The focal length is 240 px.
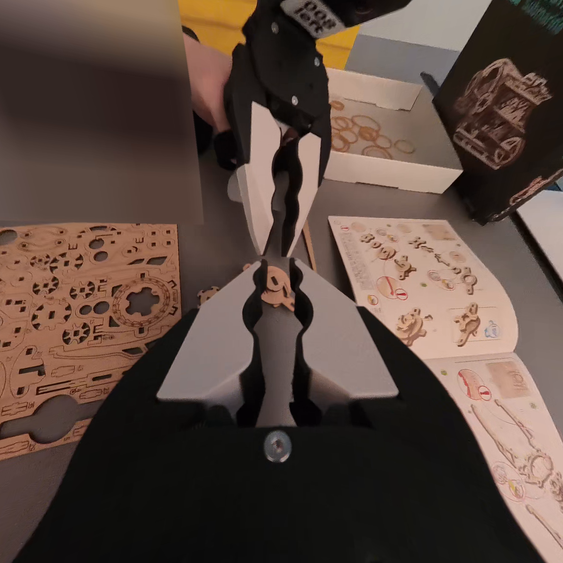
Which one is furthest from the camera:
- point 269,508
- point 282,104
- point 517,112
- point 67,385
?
point 517,112

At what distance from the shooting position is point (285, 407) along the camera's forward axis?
0.533ft

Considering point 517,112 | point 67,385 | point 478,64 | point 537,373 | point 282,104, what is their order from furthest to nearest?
point 478,64 > point 517,112 > point 537,373 > point 282,104 > point 67,385

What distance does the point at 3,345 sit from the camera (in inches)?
6.05

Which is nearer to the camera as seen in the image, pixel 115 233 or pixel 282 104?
pixel 282 104

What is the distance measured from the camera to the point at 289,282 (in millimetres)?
199

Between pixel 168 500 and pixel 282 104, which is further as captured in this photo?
pixel 282 104

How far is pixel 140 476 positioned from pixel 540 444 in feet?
0.863

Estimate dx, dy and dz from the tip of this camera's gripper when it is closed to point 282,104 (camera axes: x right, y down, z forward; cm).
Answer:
(0.2, -11.6, 1.9)

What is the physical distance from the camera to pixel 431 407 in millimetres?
61

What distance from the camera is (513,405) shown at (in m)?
0.182

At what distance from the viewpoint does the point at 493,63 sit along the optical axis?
24.6cm

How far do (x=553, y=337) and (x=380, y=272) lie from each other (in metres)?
0.175

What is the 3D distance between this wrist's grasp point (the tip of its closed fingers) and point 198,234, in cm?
10.2

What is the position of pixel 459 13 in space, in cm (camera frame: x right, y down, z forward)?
(117.1, -175.8, 155.0)

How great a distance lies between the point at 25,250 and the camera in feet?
0.605

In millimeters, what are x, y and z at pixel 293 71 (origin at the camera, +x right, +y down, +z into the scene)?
(9, -152, 171)

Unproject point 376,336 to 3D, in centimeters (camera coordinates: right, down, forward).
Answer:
(3.3, 1.9, 8.2)

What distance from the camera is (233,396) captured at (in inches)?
2.73

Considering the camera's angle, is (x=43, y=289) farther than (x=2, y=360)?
Yes

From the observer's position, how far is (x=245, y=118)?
156mm

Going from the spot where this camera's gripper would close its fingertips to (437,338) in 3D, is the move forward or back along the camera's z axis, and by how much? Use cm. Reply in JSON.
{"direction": "forward", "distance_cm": 3.6}

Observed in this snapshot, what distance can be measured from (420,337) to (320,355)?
15.0 centimetres

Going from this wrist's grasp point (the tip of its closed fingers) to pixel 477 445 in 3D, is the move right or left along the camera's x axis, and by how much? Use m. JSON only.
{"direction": "right", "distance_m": 0.046}

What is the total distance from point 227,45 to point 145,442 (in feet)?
1.476

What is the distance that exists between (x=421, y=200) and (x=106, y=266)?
33.0 cm

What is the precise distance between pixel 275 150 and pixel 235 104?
37 mm
